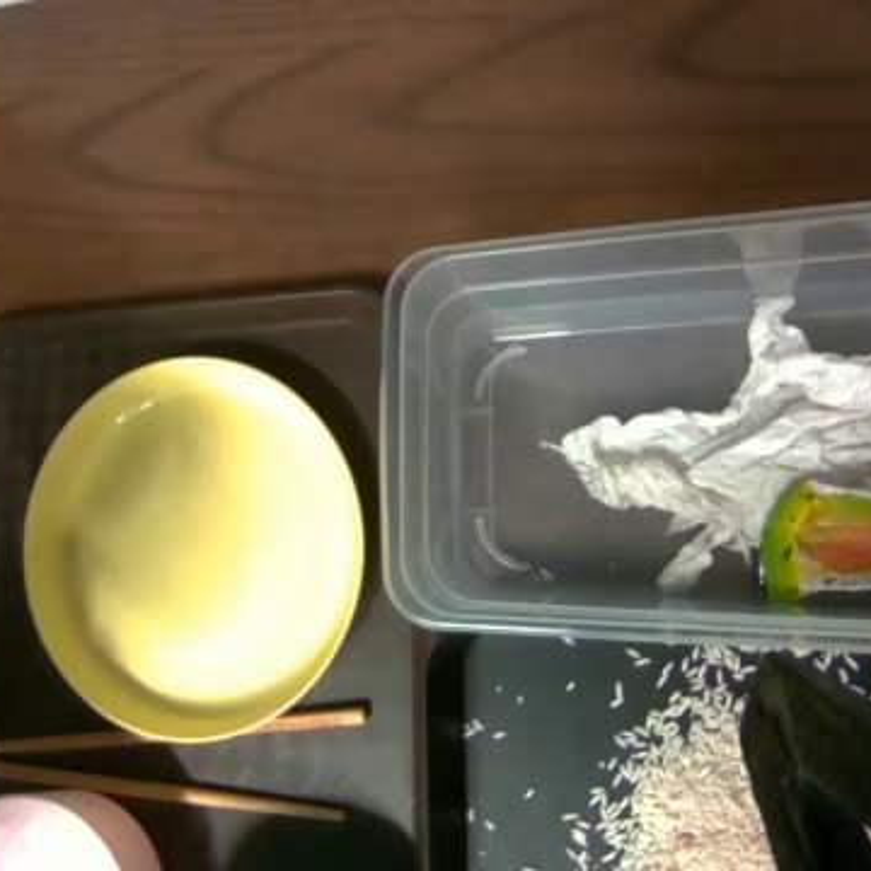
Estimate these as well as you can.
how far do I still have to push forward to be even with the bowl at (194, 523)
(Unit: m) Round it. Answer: 0.27m.
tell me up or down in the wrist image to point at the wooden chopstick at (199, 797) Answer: Down.
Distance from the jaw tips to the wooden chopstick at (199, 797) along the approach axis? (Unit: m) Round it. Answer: 0.20m.
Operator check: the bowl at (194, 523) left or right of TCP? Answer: Left.
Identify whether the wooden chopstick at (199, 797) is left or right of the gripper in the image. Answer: Left.
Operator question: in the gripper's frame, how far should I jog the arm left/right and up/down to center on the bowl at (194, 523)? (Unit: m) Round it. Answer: 0.08m left; 0.14m down.
